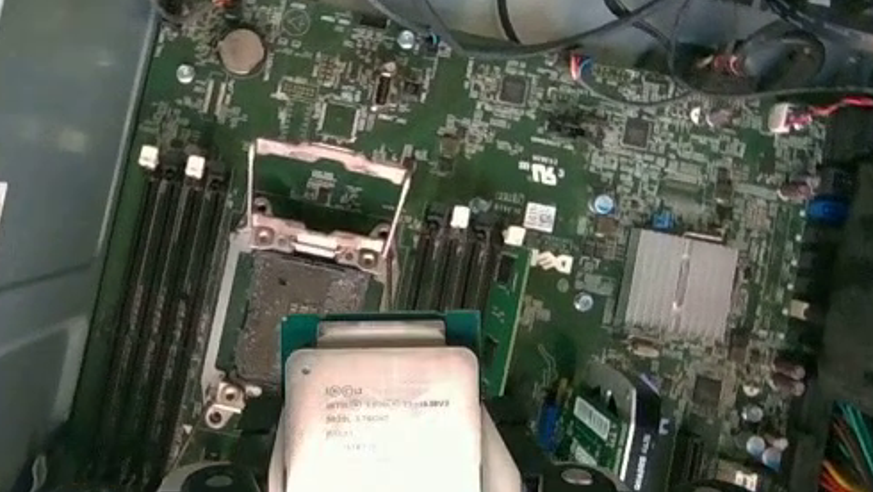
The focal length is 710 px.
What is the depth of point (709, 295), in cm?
30.2
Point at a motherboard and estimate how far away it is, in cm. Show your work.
Position in the image: (325, 164)
Endpoints: (111, 232), (796, 263)
Size in the image = sqrt((796 - 111)**2 + (263 - 232)**2) = 686 px
True size ~ 30.6 cm
Depth = focal length * true size / size in the image = 710 * 30.6 / 686 = 31.7 cm
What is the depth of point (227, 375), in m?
0.309
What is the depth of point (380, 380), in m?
0.153
